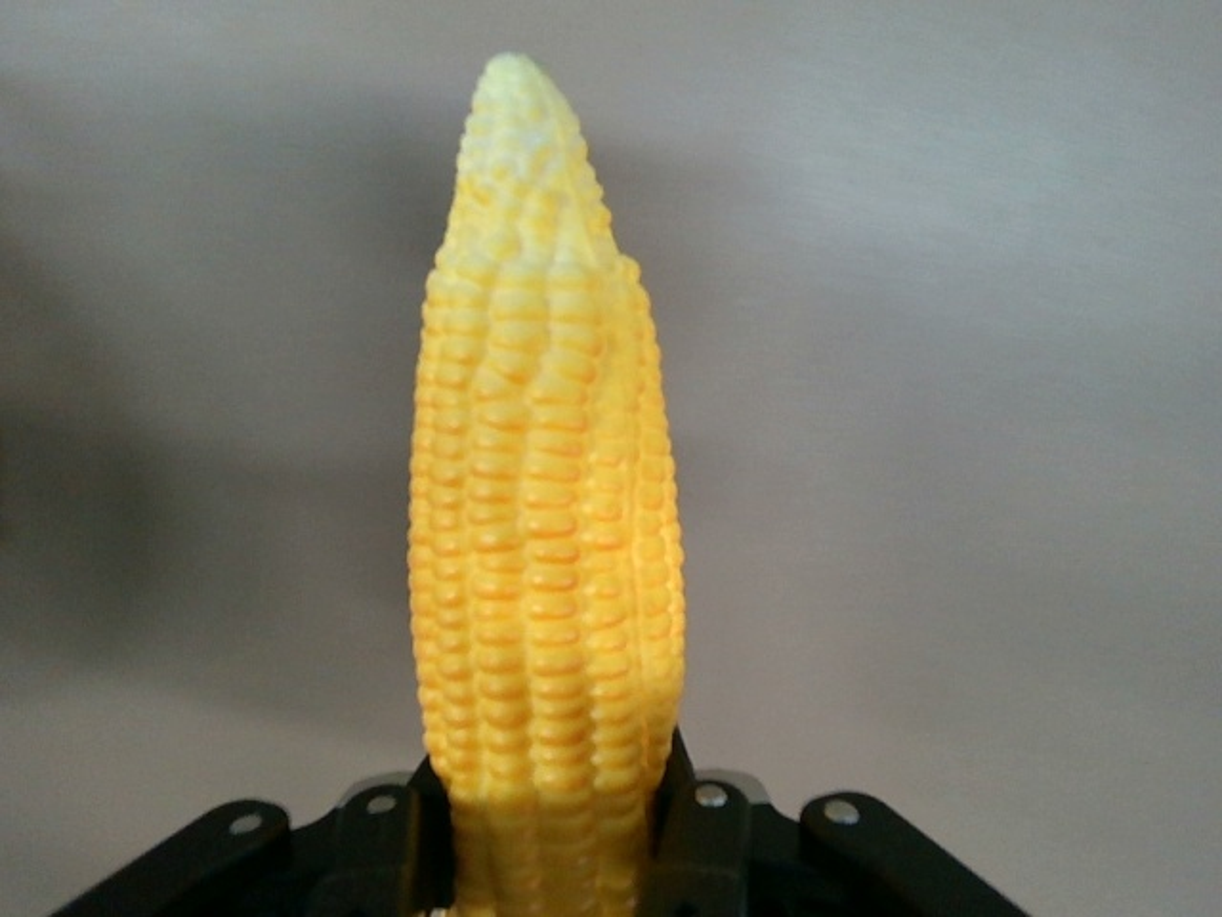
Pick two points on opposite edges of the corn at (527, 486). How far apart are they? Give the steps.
Real size: about 3.9 cm
Endpoints: (411, 486), (674, 486)
Apparent size = 674 - 411 = 263 px
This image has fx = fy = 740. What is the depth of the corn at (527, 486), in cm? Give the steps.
Distance = focal length * real size / apparent size = 740 * 3.9 / 263 = 11.0 cm
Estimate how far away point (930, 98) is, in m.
0.221
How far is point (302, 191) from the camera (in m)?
0.251
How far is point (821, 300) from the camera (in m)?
0.246
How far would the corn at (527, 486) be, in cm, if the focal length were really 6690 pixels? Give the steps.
Distance = focal length * real size / apparent size = 6690 * 3.9 / 263 = 99.2 cm
